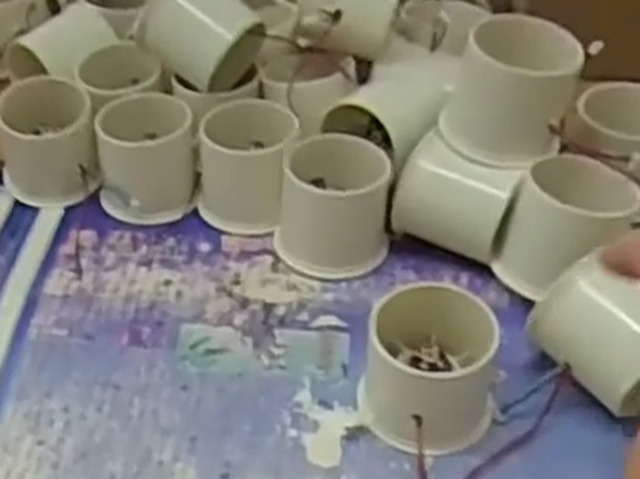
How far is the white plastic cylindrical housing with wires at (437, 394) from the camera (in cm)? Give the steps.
Edge pixels: (428, 281), (428, 454)
Actual size: about 7.3 cm
Size in pixels = 454 - 281 = 173 px
Focal length: about 1010 px
Depth = focal length * actual size / size in pixels = 1010 * 7.3 / 173 = 42.6 cm
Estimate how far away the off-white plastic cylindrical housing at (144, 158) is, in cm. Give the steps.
Edge pixels: (144, 92), (144, 225)
Actual size: about 7.2 cm
Size in pixels = 225 - 92 = 133 px
Depth = focal length * actual size / size in pixels = 1010 * 7.2 / 133 = 54.7 cm
